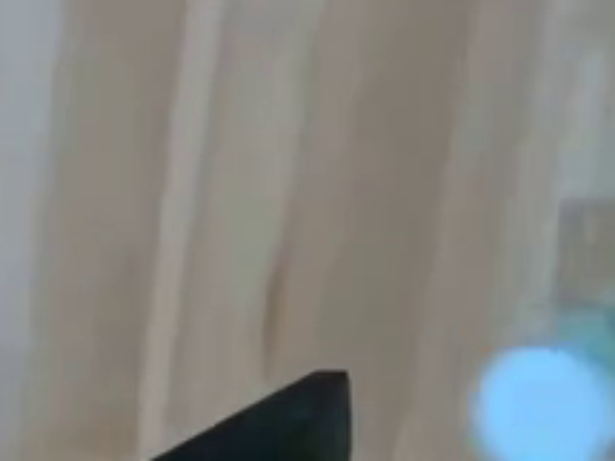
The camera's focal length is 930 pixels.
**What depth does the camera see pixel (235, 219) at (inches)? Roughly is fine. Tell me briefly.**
Roughly 12 in from the viewpoint.

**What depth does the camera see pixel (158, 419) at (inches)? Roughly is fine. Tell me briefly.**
Roughly 13 in from the viewpoint.

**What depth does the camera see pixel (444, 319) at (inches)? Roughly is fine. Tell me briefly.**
Roughly 11 in from the viewpoint.

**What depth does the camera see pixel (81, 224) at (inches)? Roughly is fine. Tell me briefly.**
Roughly 13 in from the viewpoint.

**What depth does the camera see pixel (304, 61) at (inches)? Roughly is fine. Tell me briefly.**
Roughly 12 in from the viewpoint.

